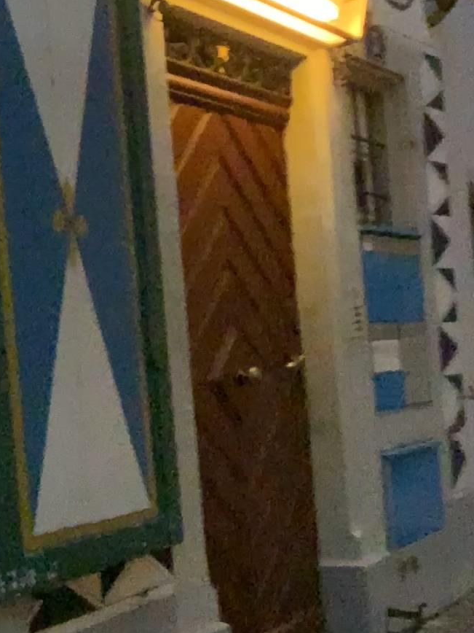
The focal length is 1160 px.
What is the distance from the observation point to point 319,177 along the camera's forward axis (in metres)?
4.84

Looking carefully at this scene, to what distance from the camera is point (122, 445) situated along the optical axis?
3311mm

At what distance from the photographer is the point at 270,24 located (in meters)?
4.45

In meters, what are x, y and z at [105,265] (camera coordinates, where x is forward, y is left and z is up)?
(3.30, 0.37, 0.14)

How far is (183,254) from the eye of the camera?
4.05 metres

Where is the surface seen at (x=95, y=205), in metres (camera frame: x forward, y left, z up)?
(3.28, 0.40, 0.31)

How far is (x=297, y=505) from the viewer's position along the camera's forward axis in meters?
4.67

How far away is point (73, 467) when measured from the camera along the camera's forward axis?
311 centimetres

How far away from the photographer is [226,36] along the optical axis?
443 cm

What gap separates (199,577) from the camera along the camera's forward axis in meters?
3.69

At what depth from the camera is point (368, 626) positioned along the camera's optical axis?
467 cm
